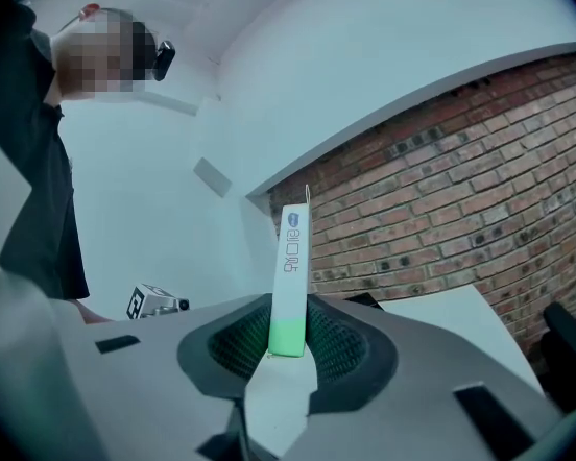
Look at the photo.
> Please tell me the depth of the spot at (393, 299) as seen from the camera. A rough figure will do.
About 21 in.
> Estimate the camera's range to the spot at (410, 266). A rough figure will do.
Looks like 20 in.
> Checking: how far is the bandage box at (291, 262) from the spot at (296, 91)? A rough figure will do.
Straight line: 32 in.
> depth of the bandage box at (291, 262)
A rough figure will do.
Estimated at 4 in.
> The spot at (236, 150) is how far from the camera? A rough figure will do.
About 34 in from the camera.
